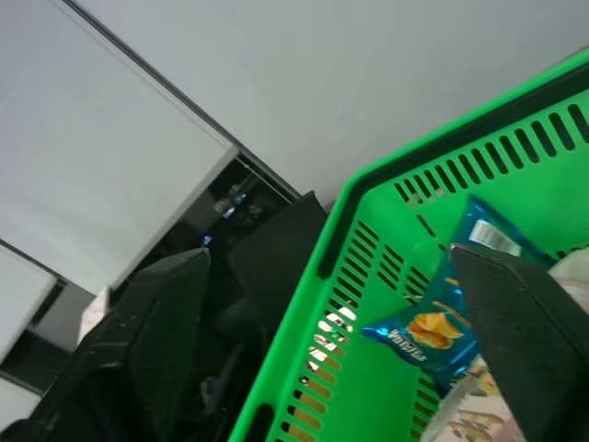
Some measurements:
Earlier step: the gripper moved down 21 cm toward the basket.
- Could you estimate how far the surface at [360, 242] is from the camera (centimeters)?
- Depth: 36.4 cm.
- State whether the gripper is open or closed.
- The gripper is open, with a wide gap between its two dark fingers.
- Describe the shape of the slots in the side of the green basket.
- The slots are narrow and elongated with rounded ends.
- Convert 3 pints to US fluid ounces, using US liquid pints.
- 48 US fluid ounces
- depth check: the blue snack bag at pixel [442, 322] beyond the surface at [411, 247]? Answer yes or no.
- no
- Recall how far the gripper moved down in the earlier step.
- The gripper moved down 21 cm.
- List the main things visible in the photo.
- A green plastic basket, a blue snack packet, other packages, white panels and dark gripper fingers are in view.
